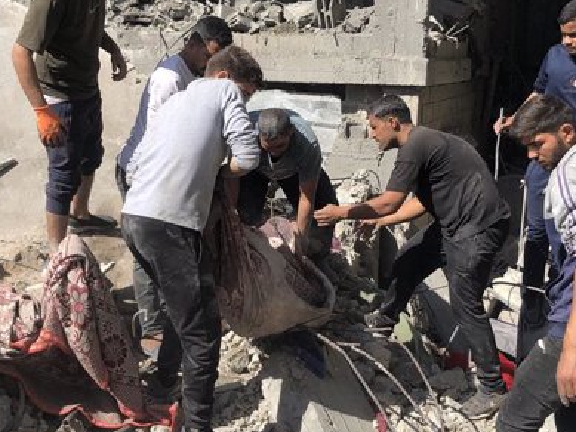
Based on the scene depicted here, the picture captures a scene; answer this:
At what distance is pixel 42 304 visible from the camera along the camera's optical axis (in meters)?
3.78

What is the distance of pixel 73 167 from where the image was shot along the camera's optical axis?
4611 mm

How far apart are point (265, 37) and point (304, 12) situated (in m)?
0.48

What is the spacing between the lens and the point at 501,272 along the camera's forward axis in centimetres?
695

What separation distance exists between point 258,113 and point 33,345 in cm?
165

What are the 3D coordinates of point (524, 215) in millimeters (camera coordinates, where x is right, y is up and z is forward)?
(1445, 5, 4860)

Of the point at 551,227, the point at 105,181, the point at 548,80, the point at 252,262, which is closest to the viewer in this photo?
the point at 551,227

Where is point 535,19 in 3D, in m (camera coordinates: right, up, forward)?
(4.63, 3.68, 14.89)

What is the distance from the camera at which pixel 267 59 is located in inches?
278

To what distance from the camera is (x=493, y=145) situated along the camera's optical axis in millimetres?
11210

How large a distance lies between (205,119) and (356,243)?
2.37 meters

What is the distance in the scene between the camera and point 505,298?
583 cm

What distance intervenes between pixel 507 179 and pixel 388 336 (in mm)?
5632

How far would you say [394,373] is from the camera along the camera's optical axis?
455 cm

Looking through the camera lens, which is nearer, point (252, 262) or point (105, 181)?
point (252, 262)

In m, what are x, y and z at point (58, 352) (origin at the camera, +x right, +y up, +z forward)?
(-1.11, -0.66, 3.85)

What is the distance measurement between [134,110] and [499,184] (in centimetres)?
487

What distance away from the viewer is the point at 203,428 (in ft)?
11.8

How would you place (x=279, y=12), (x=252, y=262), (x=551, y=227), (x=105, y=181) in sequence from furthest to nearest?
(x=279, y=12), (x=105, y=181), (x=252, y=262), (x=551, y=227)

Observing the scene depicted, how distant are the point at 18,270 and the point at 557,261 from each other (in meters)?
3.47

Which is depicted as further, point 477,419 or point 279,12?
point 279,12

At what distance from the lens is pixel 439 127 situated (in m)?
7.75
